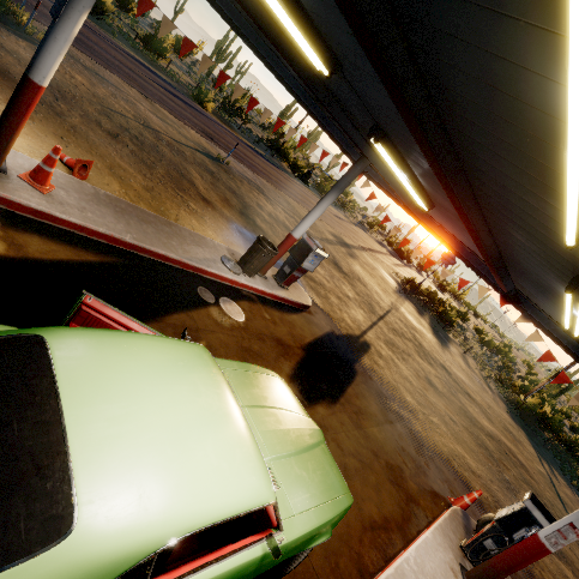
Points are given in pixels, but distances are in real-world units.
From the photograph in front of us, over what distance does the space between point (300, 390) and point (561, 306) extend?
4.75 metres

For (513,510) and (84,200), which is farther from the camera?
(513,510)

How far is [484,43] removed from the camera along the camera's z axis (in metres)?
2.15

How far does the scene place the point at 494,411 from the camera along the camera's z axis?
21709 mm

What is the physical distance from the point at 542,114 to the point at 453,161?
6.64ft

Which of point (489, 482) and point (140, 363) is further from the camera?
point (489, 482)

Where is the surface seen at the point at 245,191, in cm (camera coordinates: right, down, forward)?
(-197, -427, 1645)

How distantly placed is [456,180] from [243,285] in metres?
5.53

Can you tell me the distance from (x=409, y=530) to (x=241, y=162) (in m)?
18.2

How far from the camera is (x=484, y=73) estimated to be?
2.41 metres

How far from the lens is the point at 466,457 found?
1241 cm

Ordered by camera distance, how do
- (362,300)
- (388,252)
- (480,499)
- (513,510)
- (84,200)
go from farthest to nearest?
1. (388,252)
2. (362,300)
3. (480,499)
4. (513,510)
5. (84,200)

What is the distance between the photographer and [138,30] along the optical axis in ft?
95.6

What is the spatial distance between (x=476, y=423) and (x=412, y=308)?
1247 cm

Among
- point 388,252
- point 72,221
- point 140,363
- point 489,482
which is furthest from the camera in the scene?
point 388,252

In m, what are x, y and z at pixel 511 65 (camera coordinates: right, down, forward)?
(1.18, -1.21, 2.13)

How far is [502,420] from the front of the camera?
21616mm

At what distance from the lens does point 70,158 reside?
692 centimetres

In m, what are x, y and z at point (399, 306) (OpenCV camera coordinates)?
(6.66, 1.00, 24.05)

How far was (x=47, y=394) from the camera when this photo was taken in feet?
6.68

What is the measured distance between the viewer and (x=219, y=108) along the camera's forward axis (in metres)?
30.4

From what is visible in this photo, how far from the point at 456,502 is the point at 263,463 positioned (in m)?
7.86

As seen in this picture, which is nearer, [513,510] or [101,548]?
[101,548]
